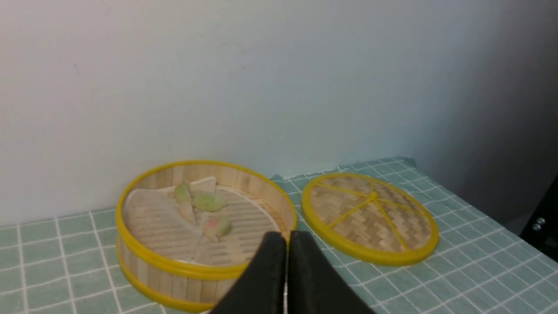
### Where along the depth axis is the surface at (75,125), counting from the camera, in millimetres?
549 mm.

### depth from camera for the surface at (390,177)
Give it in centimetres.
92.2 cm.

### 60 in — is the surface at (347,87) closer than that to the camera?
Yes.

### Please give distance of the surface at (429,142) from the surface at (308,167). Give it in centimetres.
41.4 cm.

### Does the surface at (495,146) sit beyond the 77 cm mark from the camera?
Yes.

